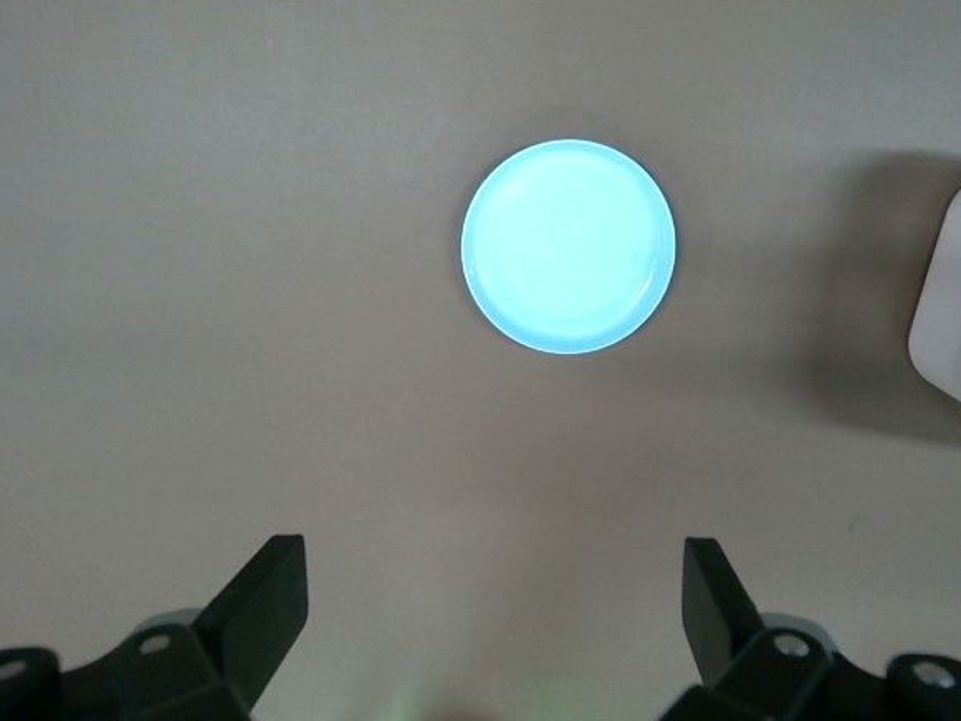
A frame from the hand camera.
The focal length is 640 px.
Operator: The blue plate at (568, 229) — how much sideways and how much up or down to line up, in centimeters? No need to be exact.
Robot: right by 4 cm / up by 12 cm
Operator: What distance along the pointing axis separates the jaws from the blue plate at (568, 229), in centimeters? No need to be exact.
Robot: 41 cm
